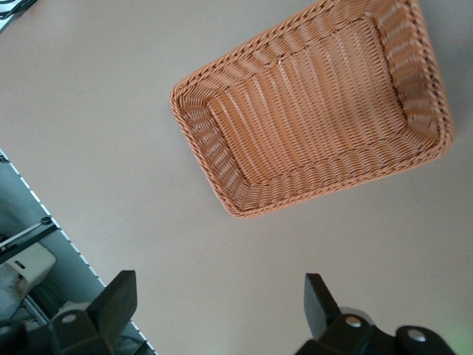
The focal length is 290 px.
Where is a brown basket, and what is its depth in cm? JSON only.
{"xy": [329, 103], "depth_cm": 43.8}
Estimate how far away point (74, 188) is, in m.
0.647
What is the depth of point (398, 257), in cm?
50.8
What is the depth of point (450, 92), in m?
0.397
